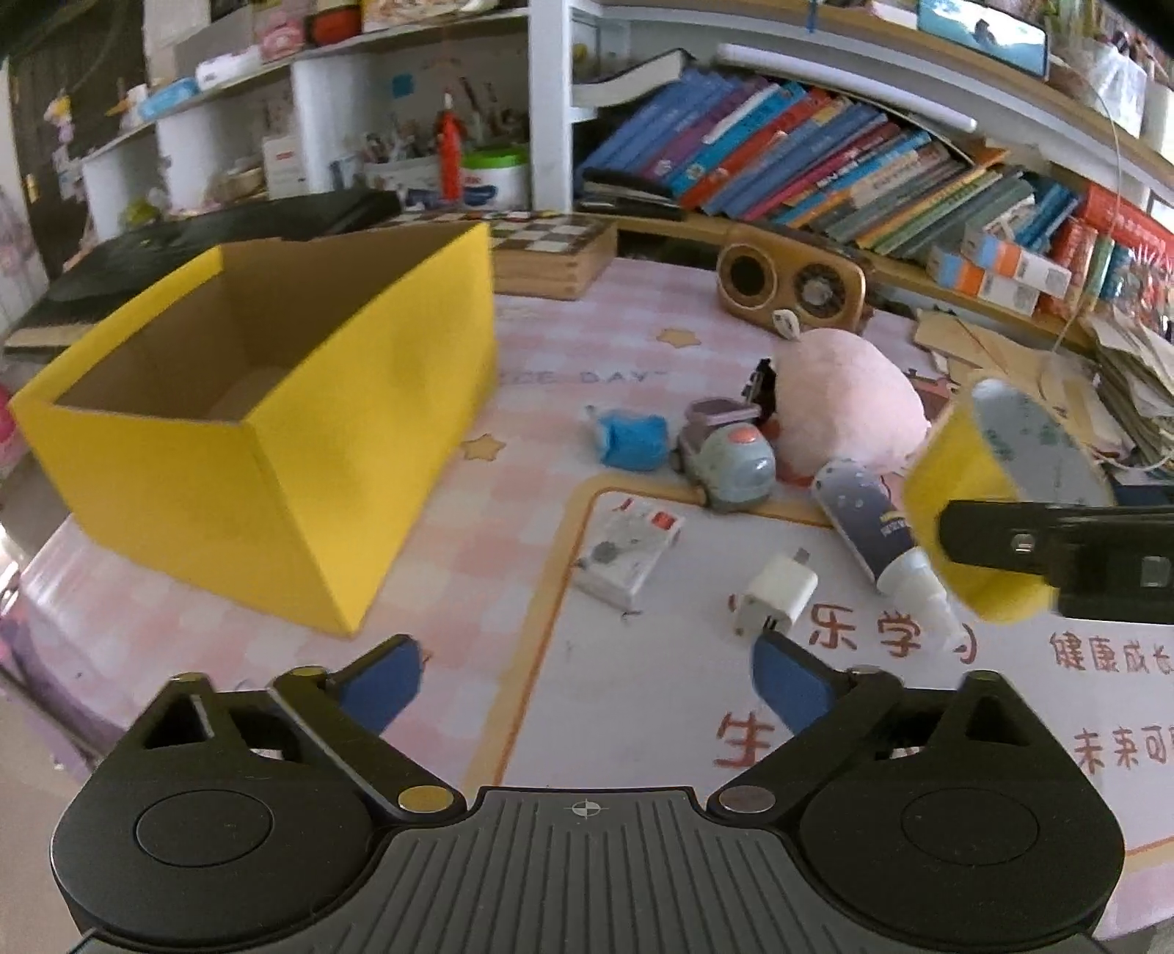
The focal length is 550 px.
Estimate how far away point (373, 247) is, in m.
0.31
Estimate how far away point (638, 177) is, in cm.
56.9
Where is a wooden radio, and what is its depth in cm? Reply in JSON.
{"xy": [793, 283], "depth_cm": 40.5}
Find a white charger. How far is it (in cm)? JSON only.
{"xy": [775, 599], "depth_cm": 21.7}
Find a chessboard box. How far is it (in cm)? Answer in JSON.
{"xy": [551, 246], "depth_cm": 46.1}
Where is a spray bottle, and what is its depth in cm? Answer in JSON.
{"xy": [877, 540], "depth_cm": 24.0}
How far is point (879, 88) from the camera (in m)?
0.40
